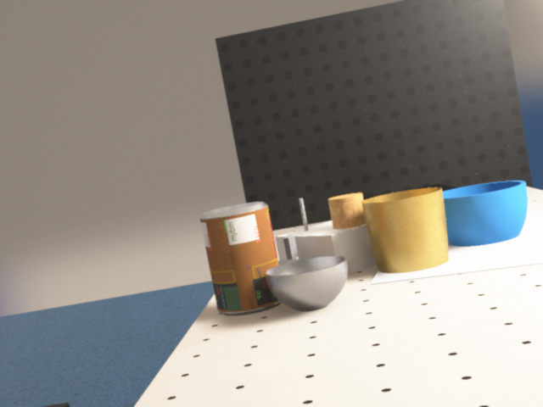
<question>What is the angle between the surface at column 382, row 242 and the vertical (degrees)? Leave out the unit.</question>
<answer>4</answer>
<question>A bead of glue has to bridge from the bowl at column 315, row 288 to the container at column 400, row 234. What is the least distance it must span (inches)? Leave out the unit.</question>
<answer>3.4</answer>
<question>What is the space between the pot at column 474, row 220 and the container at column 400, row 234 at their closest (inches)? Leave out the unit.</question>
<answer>1.2</answer>
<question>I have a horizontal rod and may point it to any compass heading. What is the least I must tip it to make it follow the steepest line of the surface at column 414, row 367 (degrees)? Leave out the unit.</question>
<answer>0</answer>
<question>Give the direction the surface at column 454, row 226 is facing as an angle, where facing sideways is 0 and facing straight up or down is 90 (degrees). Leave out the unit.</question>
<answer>15</answer>
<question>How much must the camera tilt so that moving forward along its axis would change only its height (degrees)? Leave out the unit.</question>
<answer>86</answer>
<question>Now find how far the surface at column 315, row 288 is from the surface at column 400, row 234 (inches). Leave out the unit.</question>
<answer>6.2</answer>
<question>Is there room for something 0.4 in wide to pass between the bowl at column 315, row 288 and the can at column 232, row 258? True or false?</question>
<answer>False</answer>
